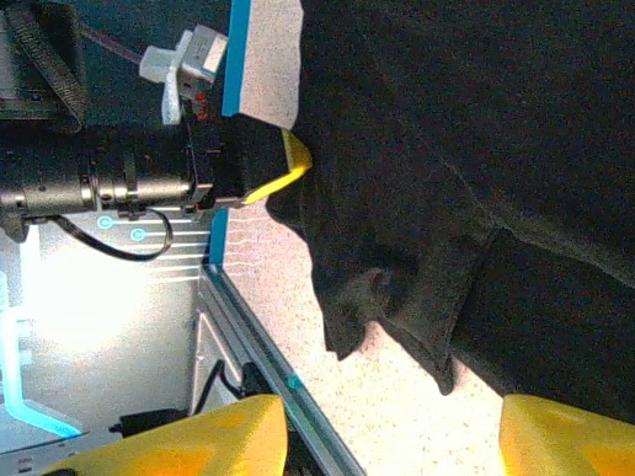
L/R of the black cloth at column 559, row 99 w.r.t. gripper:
right
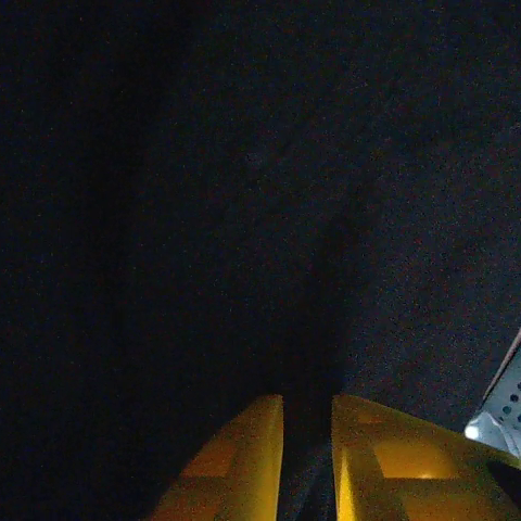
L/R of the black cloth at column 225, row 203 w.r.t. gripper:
left
